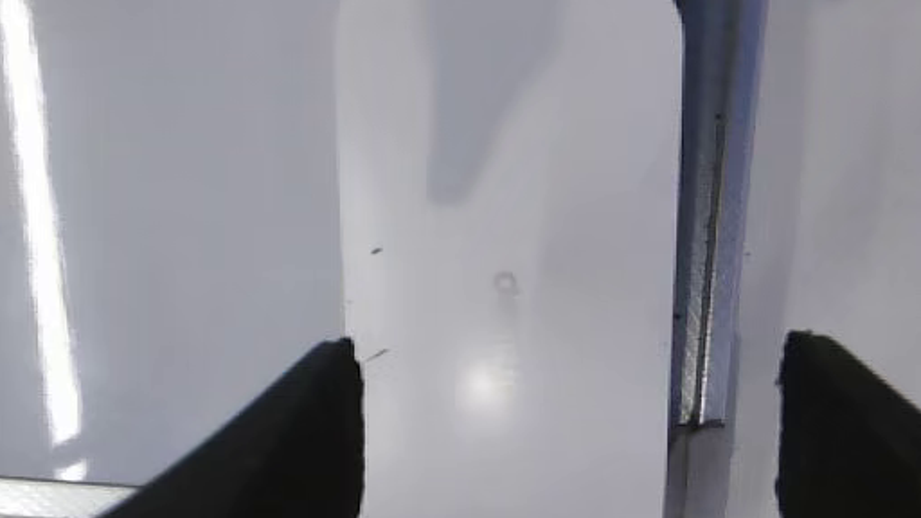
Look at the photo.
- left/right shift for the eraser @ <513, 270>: Left: 9 millimeters
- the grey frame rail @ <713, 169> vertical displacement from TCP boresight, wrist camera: Up: 3 millimeters
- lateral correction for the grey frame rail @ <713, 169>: Right: 33 millimeters
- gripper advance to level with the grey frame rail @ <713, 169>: 73 millimeters
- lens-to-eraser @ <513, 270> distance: 163 millimeters
